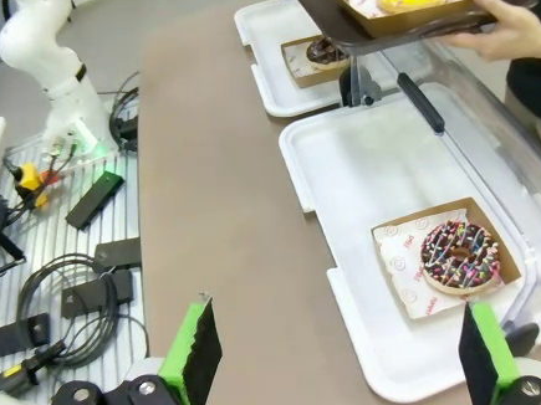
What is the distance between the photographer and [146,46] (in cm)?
107.1

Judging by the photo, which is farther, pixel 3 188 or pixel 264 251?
pixel 3 188

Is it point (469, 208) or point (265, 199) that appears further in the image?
point (265, 199)

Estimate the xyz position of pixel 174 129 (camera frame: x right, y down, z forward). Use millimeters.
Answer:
(-177, -132, 808)

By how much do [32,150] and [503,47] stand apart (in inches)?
44.79

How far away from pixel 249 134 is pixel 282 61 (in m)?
0.201

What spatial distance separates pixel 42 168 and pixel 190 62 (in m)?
0.463

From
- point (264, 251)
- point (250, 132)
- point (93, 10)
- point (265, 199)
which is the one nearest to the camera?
point (264, 251)

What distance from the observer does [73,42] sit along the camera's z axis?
10.758 ft

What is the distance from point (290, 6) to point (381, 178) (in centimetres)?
58.4

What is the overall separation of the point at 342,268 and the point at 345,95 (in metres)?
0.305

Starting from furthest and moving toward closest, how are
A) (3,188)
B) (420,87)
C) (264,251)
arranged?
(3,188), (264,251), (420,87)

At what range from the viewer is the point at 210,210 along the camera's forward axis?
663 mm

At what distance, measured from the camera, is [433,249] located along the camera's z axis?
491 mm

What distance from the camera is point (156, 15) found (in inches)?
125.24

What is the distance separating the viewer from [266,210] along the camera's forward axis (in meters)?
0.638

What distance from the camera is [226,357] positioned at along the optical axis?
0.509 m

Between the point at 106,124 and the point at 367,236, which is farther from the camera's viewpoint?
the point at 106,124

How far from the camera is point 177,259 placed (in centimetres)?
61.9

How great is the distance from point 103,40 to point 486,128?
10.908 feet

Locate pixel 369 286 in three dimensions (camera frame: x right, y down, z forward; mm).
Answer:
(116, 100, 516)

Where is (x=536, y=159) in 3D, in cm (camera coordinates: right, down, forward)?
(24.7, -3.9, 36.8)

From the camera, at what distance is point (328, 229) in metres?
0.576
